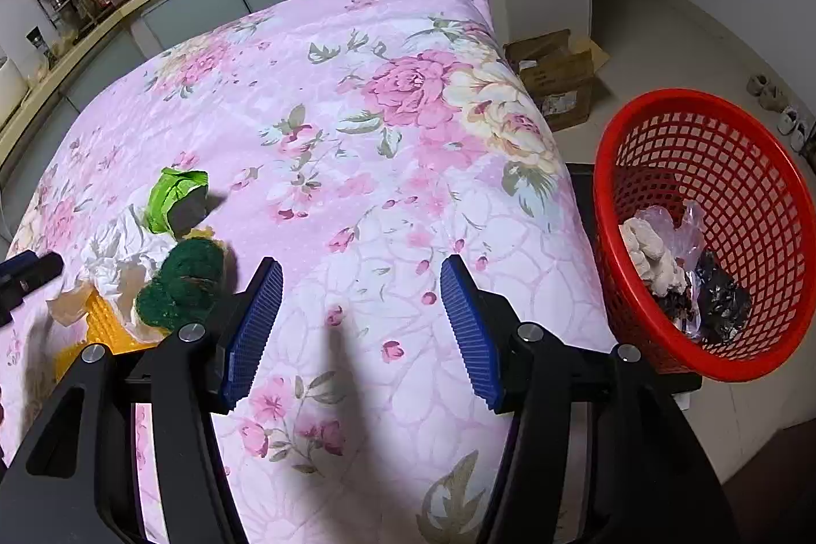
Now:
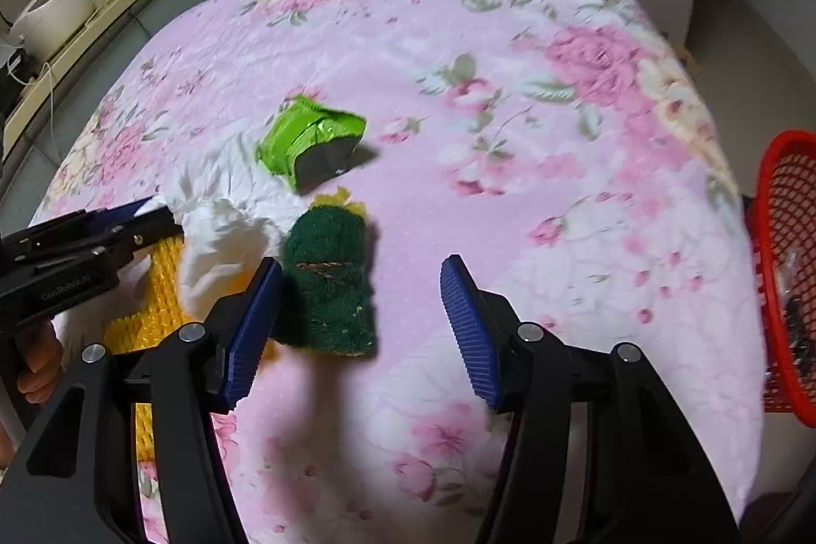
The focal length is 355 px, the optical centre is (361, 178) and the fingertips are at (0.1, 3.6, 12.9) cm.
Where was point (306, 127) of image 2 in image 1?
[170, 189]
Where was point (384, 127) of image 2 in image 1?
[233, 178]
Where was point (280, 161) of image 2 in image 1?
[159, 219]
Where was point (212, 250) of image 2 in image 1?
[119, 294]
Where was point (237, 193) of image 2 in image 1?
[131, 248]
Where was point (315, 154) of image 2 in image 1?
[181, 208]
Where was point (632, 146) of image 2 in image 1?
[425, 155]
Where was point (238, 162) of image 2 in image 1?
[131, 224]
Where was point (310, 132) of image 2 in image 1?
[173, 192]
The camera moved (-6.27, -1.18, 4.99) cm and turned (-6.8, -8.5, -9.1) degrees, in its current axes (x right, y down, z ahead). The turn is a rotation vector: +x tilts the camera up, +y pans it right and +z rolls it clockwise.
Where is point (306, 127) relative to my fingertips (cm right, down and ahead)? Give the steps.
In image 1: (170, 189)
Lens distortion: too large to triangulate
Estimated depth ~ 17.5 cm
Right of the camera = (x - centre x) * depth / focal length = (306 - 361) * 17.5 / 355 = -2.7 cm
Down from the camera = (y - centre y) * depth / focal length = (127 - 178) * 17.5 / 355 = -2.5 cm
Offset = (right, down, depth) - fingertips = (-2.7, -2.5, 17.5) - (0.1, 3.6, 12.9) = (-2.8, -6.1, 4.6) cm
Between the fingers? no
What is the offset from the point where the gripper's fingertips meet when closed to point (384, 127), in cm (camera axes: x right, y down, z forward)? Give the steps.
In image 1: (233, 178)
Lens distortion: too large to triangulate
Estimated depth ~ 19.5 cm
Right of the camera = (x - centre x) * depth / focal length = (384 - 361) * 19.5 / 355 = 1.3 cm
Down from the camera = (y - centre y) * depth / focal length = (127 - 178) * 19.5 / 355 = -2.8 cm
Offset = (right, down, depth) - fingertips = (1.3, -2.8, 19.5) - (0.1, 3.6, 12.9) = (1.2, -6.4, 6.6) cm
Between the fingers? no
